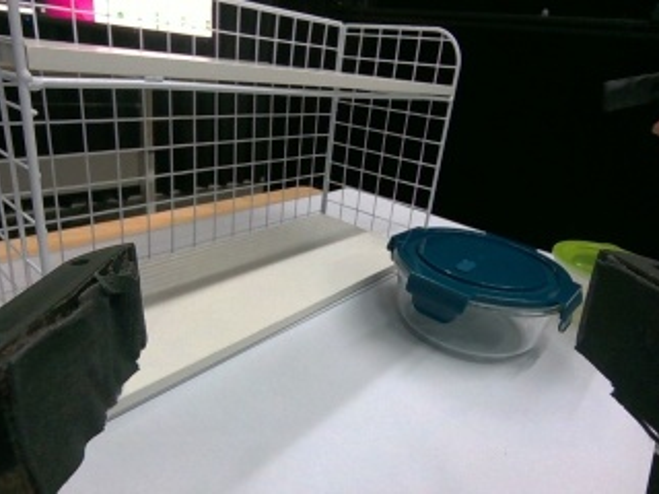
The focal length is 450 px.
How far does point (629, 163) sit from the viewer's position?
1070 millimetres

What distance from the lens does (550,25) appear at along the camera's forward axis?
43.43 inches

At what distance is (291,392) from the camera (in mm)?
302

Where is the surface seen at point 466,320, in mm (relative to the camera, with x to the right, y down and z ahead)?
(112, 60, 370)

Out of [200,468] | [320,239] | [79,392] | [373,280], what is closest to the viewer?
[79,392]

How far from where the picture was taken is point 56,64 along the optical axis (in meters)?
0.18

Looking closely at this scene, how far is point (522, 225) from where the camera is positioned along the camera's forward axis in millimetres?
1254

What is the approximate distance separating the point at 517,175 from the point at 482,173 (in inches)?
3.79

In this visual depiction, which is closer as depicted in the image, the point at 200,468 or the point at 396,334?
the point at 200,468

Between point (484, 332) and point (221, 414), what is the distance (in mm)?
221

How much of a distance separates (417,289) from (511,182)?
1.02m

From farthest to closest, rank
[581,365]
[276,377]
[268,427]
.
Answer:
[581,365] > [276,377] > [268,427]

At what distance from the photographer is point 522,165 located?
4.002 ft

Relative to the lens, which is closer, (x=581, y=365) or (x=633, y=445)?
(x=633, y=445)

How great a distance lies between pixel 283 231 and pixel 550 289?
29.9cm

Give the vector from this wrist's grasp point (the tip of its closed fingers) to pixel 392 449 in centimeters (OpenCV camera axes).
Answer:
(3.0, 11.4, 15.4)

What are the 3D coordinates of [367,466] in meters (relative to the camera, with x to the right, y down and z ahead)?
(0.022, 0.125, 0.254)

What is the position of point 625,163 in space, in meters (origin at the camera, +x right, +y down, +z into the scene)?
(0.705, -0.199, 1.076)

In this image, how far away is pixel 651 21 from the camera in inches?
38.79

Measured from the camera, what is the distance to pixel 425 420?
29.2 cm

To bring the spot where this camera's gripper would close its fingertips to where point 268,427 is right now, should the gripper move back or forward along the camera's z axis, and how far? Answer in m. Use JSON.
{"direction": "forward", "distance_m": 0.157}

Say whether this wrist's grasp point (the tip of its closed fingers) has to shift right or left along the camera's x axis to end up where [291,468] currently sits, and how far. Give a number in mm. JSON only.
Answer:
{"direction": "left", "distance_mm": 28}

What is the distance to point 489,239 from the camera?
1.383 feet

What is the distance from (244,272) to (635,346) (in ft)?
1.22

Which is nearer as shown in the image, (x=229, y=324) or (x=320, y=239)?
(x=229, y=324)

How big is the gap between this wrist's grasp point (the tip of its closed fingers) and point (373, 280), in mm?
351

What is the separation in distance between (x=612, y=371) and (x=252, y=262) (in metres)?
0.39
